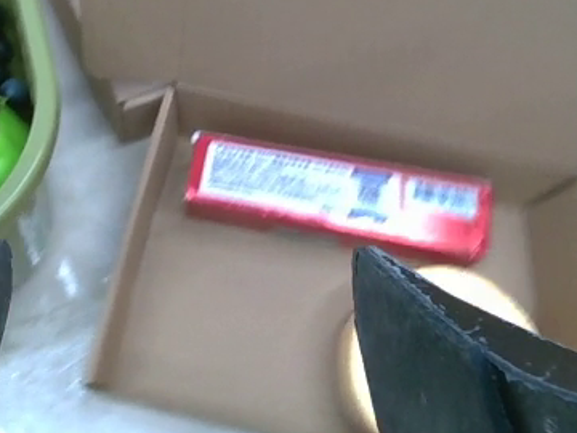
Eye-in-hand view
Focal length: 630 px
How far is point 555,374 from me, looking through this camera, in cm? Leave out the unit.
8
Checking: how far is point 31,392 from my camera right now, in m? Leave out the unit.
0.36
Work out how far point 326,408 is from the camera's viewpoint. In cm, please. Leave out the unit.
39
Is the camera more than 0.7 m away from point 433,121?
nope
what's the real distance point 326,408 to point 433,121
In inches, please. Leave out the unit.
7
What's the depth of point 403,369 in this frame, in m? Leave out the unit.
0.11
